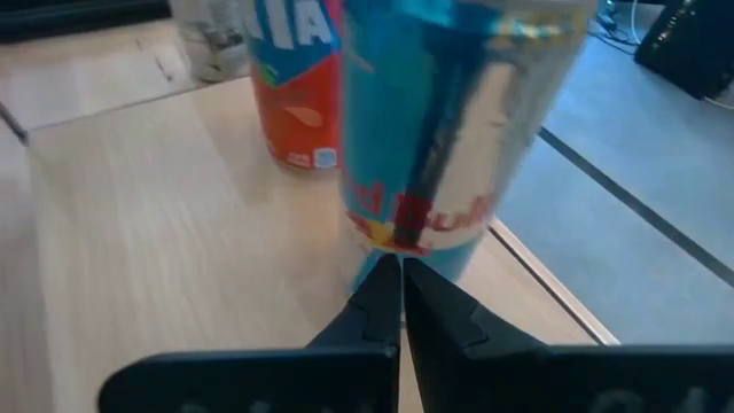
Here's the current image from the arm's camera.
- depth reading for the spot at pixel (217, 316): 161 mm
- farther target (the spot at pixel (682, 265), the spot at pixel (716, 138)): the spot at pixel (716, 138)
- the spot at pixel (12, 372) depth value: 180 mm
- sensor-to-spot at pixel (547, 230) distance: 1330 mm
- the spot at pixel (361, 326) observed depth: 64 mm
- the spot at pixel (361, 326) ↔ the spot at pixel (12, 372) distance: 217 mm
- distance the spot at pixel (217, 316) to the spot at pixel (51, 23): 397 mm
